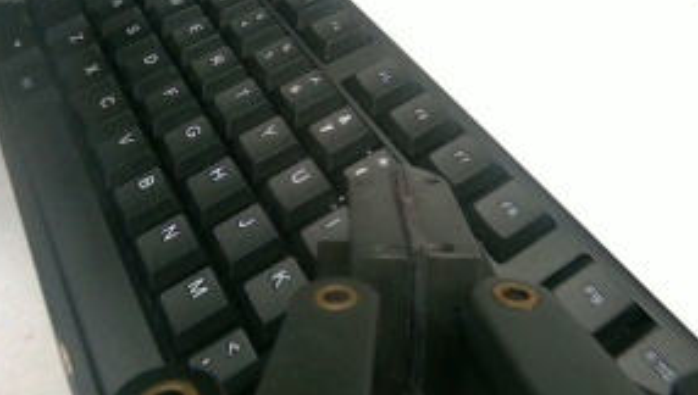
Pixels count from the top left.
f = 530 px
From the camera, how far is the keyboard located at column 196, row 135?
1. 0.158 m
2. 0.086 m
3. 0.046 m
1.
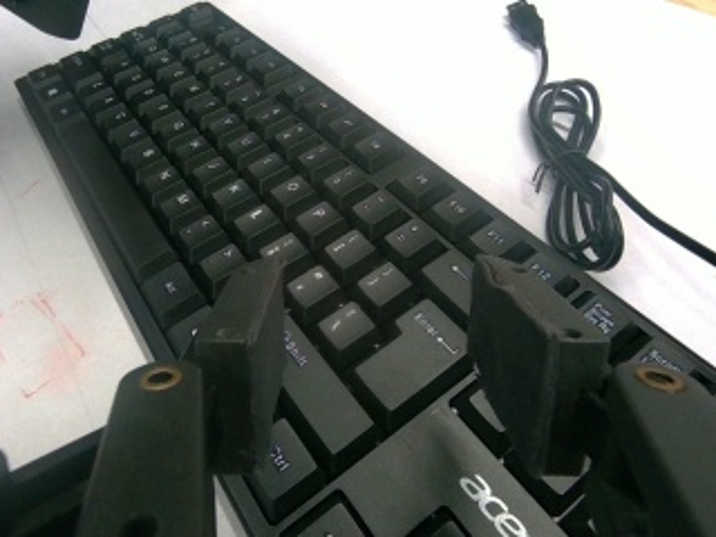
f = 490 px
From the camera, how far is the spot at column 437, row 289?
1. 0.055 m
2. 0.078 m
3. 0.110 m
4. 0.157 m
4.
